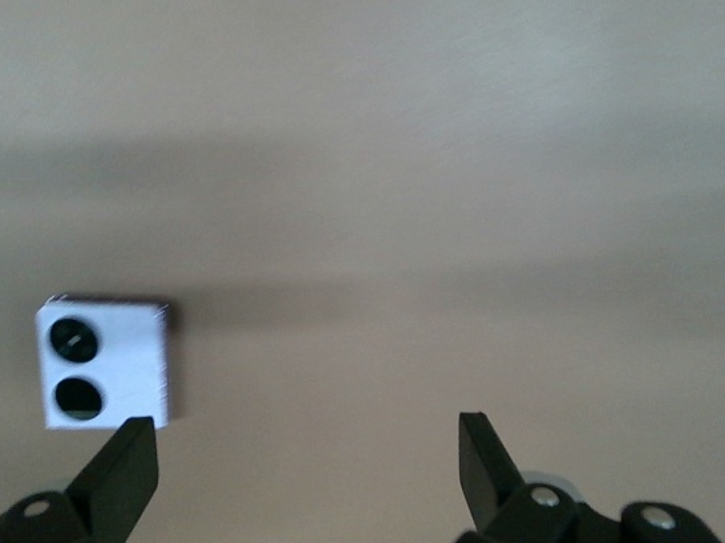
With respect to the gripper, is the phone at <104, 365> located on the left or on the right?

Left.

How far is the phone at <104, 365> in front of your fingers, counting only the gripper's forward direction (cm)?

15.1 cm.

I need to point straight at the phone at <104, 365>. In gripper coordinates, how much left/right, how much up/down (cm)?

13.5 cm to the left and 3.8 cm down.

